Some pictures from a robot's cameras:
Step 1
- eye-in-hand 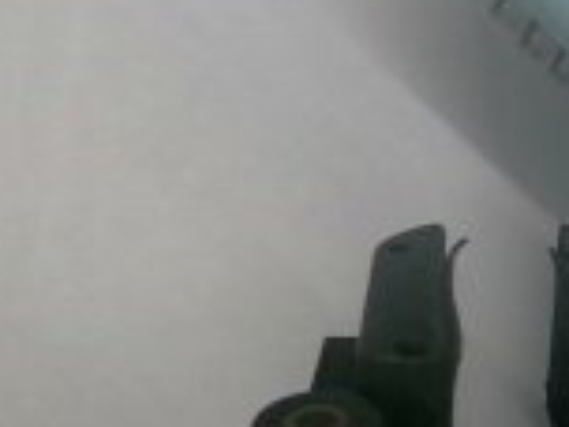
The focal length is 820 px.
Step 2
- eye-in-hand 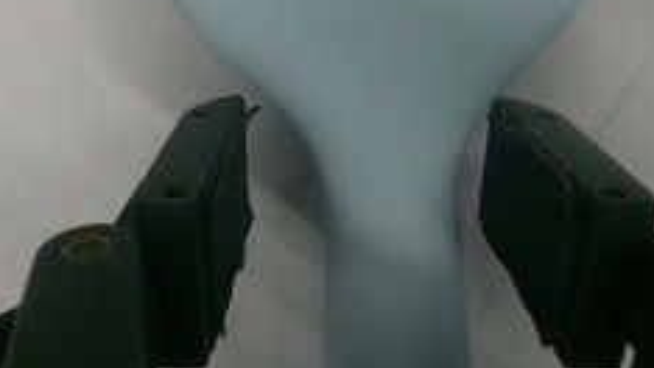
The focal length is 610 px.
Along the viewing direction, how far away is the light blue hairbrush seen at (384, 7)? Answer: around 3.2 inches
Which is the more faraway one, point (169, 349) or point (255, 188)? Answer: point (255, 188)
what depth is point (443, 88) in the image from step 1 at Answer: around 5.7 inches
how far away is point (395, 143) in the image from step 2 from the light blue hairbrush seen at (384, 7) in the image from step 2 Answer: around 0.7 inches
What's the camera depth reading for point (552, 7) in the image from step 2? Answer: around 3.2 inches
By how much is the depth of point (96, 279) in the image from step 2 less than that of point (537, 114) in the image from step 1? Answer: 3.0 inches
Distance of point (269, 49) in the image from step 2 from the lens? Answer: around 3.2 inches
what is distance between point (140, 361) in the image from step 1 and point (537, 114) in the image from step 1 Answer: around 3.2 inches
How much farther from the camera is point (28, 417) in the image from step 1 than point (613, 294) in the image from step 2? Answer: 3.0 inches
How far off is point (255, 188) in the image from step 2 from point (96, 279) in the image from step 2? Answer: around 2.3 inches
